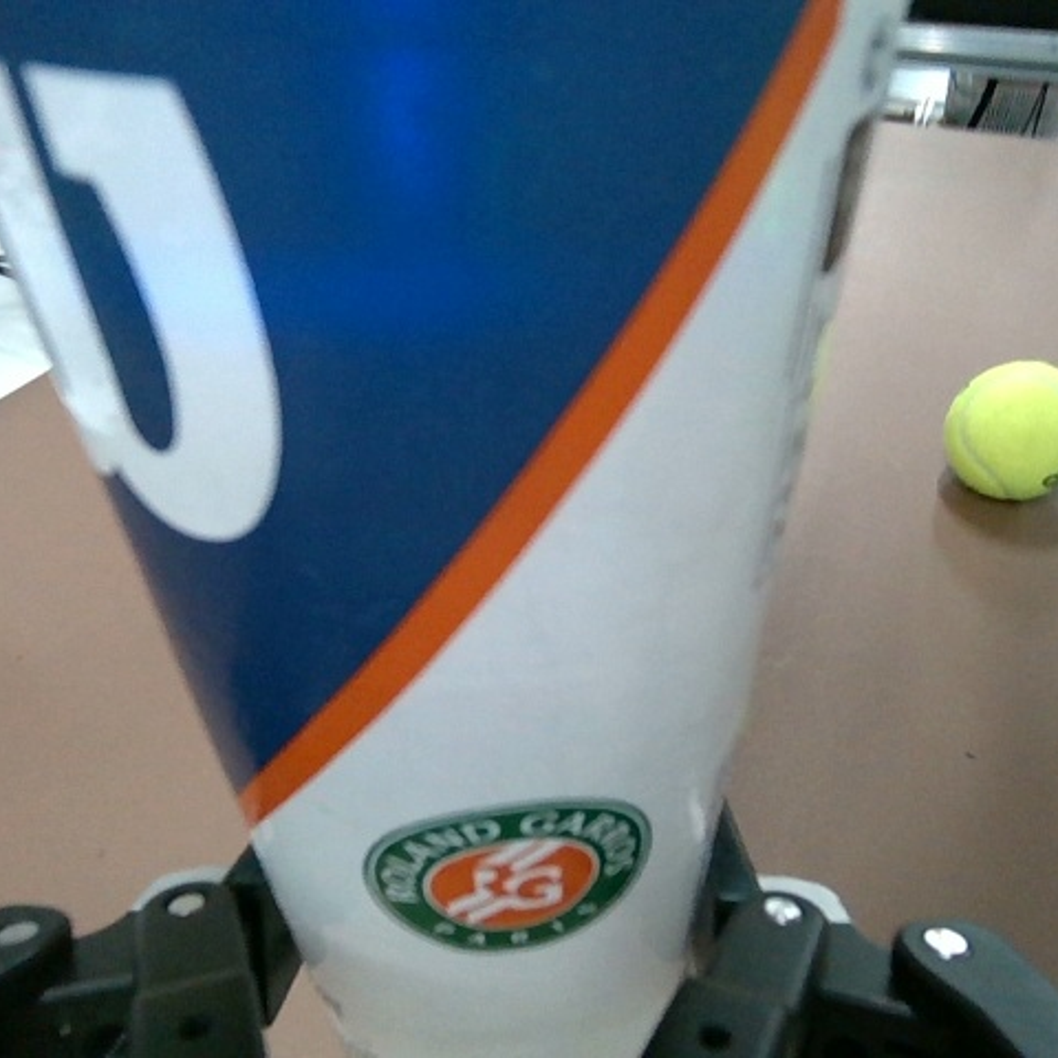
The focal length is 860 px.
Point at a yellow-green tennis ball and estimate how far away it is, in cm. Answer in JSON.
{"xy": [1019, 430], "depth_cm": 42.5}
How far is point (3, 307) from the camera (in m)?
0.64
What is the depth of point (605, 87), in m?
0.04
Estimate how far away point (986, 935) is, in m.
0.10
